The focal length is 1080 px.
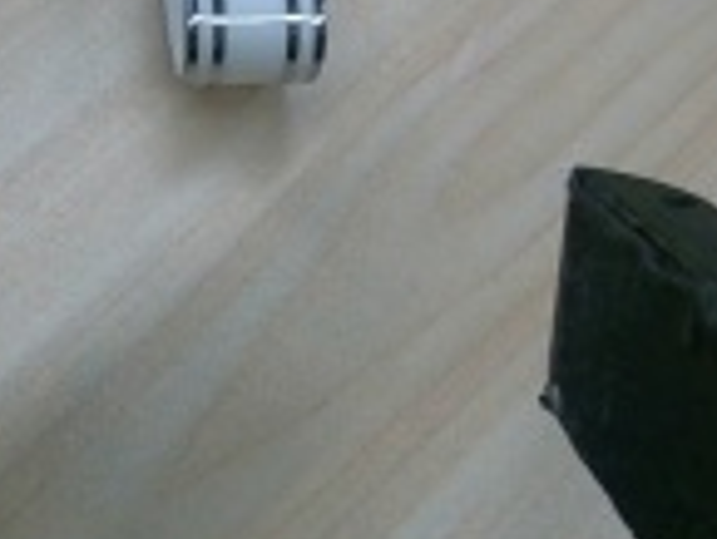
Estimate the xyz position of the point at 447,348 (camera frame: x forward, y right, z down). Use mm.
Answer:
(142, 11, 10)

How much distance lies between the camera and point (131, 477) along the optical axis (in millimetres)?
126

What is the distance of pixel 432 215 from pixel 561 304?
0.045 m

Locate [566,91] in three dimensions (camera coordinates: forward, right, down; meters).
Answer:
(0.159, 0.029, -0.026)

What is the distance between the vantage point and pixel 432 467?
0.137 m

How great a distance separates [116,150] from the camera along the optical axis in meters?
0.137

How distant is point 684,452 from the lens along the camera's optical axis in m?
0.084

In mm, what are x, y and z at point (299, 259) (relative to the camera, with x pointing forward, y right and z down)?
(140, -8, -1)

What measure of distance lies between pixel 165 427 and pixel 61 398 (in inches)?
0.51

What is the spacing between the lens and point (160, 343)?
13.2cm

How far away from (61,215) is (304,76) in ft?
0.116

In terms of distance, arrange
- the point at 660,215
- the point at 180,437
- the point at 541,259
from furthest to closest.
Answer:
the point at 541,259
the point at 180,437
the point at 660,215

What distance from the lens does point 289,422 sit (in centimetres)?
13.4

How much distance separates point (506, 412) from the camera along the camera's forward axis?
0.142 meters

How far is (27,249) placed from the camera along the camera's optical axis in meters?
0.130

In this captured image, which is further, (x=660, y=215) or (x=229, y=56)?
(x=229, y=56)

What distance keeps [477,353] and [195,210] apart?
0.040m

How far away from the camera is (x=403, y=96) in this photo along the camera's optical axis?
152mm

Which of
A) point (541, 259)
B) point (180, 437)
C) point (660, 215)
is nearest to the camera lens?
point (660, 215)

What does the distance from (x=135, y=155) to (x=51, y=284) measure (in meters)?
0.021

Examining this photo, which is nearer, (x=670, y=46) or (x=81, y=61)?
(x=81, y=61)

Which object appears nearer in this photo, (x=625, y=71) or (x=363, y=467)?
(x=363, y=467)

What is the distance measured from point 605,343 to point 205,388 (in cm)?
5.4
